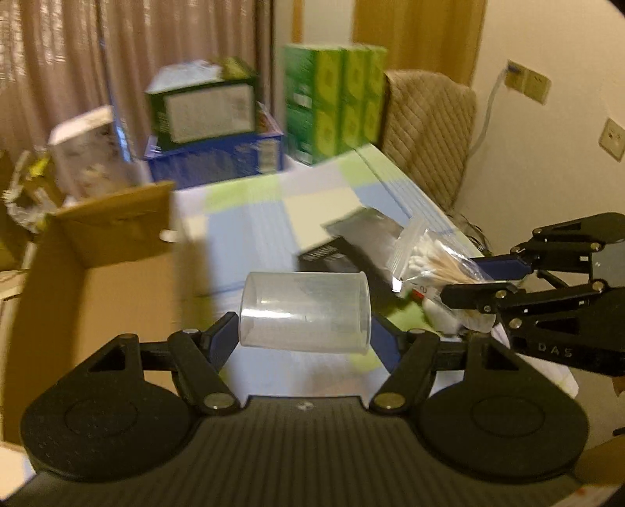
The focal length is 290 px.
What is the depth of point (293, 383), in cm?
30.8
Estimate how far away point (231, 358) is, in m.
0.326
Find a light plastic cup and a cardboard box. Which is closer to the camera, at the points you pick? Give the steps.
Light plastic cup: pixel (309, 312), depth ≈ 13.2 cm
Cardboard box: pixel (196, 101), depth ≈ 44.2 cm
Compare the depths: 13.2 < 44.2
Answer: light plastic cup
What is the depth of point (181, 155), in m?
0.502
